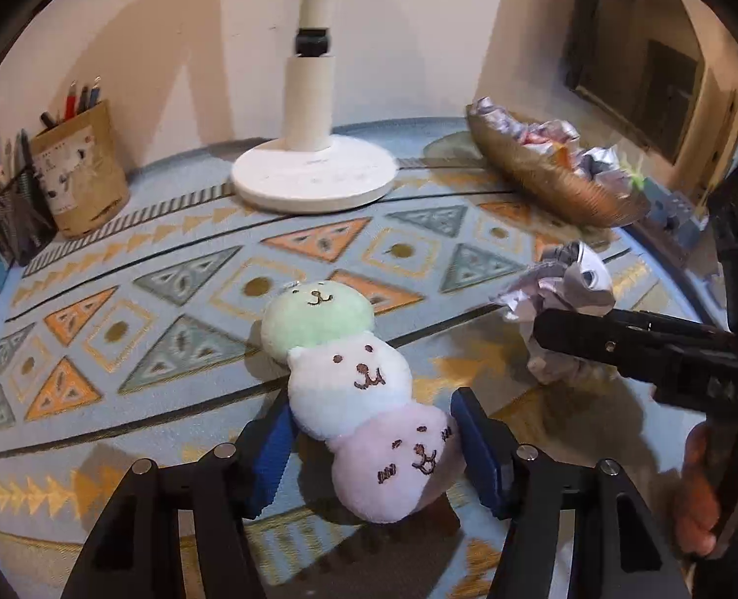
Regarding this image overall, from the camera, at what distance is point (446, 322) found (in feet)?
0.547

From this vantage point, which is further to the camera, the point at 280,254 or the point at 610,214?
the point at 610,214

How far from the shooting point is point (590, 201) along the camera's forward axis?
0.216 metres

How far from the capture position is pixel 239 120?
0.901ft

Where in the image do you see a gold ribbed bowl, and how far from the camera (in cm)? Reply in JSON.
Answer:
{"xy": [550, 183], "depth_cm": 22.8}

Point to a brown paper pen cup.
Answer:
(83, 173)

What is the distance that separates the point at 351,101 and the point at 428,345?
0.316 m

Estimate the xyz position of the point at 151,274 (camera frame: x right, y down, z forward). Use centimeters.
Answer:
(-14.8, -1.9, 16.7)

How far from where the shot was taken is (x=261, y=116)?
28.4cm

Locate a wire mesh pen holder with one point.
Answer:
[14,218]

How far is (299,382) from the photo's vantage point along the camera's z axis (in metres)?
0.100

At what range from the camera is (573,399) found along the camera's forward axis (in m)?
0.139

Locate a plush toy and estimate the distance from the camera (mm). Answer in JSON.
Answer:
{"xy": [358, 399], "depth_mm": 98}

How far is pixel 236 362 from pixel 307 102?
231mm

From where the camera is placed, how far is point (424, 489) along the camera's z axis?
0.261 ft

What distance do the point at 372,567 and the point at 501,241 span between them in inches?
9.40

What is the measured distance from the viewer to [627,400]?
0.138 meters

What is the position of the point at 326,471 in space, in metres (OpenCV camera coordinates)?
(-0.018, 0.070, 0.107)

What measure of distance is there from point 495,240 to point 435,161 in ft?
0.493

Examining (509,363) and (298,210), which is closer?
(509,363)

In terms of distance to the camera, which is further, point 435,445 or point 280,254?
point 280,254
